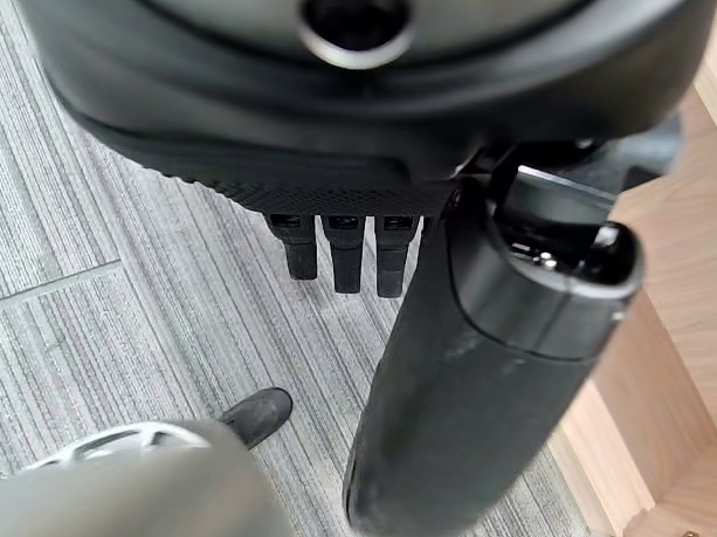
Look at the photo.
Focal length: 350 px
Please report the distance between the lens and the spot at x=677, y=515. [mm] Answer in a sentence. The z-distance from the camera to the spot at x=677, y=515 is 496 millimetres.
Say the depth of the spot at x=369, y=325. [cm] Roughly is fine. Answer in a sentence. The distance from the camera to the spot at x=369, y=325 is 58 centimetres.
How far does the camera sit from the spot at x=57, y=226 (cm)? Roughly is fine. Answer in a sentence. The spot at x=57, y=226 lies at roughly 54 centimetres from the camera.
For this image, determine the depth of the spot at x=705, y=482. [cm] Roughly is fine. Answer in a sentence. The spot at x=705, y=482 has a depth from the camera of 53 centimetres.
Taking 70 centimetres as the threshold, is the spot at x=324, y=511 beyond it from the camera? No.
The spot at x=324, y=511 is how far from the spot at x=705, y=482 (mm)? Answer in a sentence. Taking depth into account, the spot at x=705, y=482 and the spot at x=324, y=511 are 621 millimetres apart.
